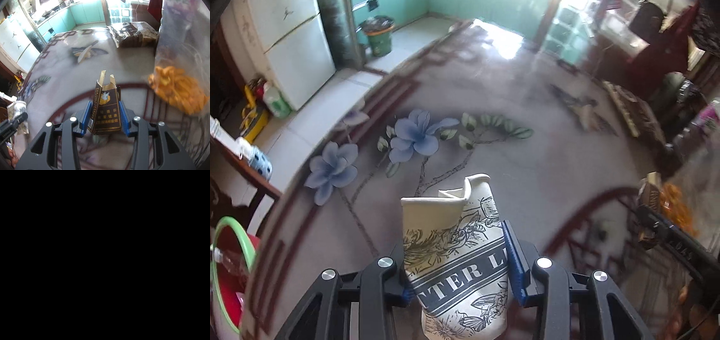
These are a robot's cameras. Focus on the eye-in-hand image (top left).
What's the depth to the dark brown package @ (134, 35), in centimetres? 16.9 centimetres
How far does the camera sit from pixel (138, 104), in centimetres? 13.7 centimetres
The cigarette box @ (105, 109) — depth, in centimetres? 11.0 centimetres
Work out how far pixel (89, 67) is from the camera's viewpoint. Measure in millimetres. 189 millimetres
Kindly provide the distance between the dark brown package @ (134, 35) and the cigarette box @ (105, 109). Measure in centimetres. 17.9 centimetres
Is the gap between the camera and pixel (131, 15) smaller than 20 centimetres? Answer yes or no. No
